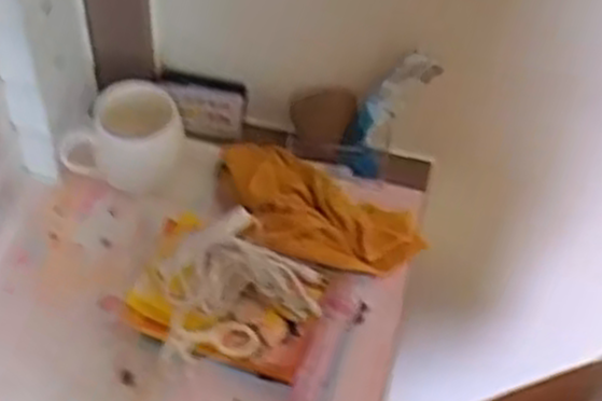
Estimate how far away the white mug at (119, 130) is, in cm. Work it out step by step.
Edges: (66, 134), (171, 174)
Physical span ~ 11.2 cm
Span in pixels = sqrt((171 - 66)**2 + (174 - 134)**2) = 112 px
Focal length ~ 860 px
Distance = focal length * physical span / span in pixels = 860 * 11.2 / 112 = 86.0 cm
